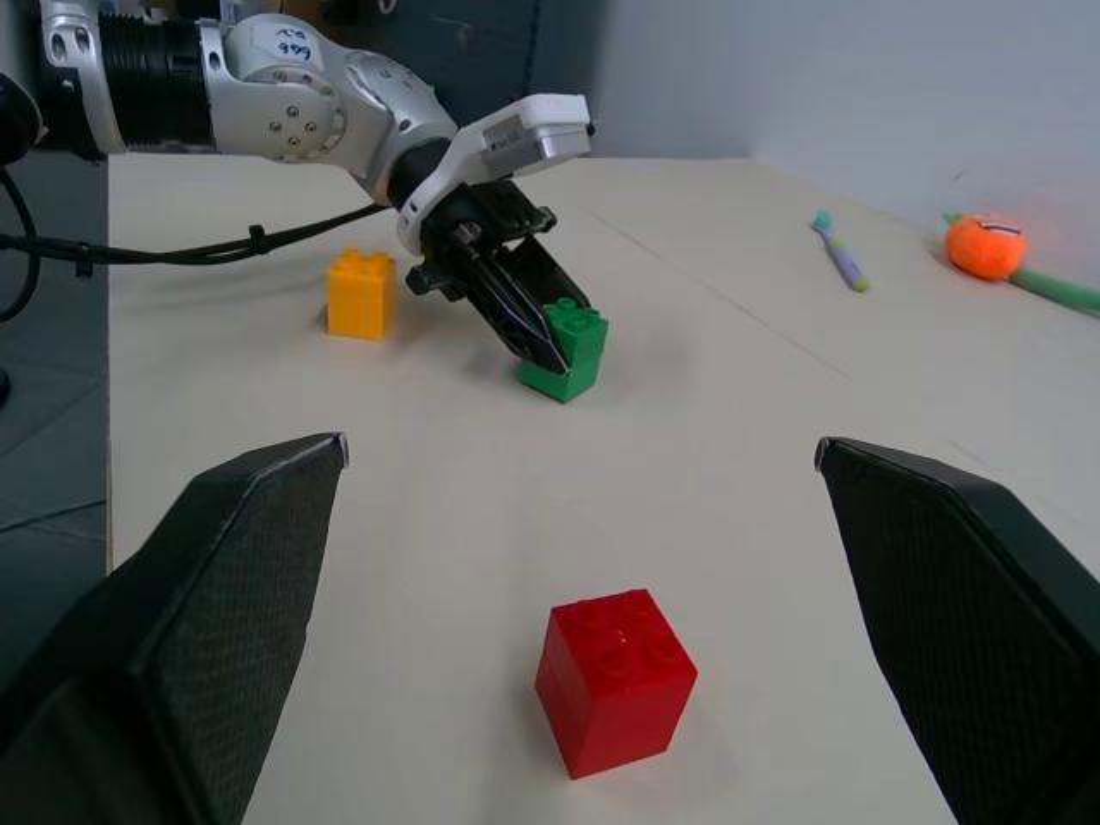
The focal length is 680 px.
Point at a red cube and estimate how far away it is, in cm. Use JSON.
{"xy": [614, 679], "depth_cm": 16.8}
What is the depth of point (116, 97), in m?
0.285
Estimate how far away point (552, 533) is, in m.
0.262
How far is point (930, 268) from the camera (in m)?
0.640
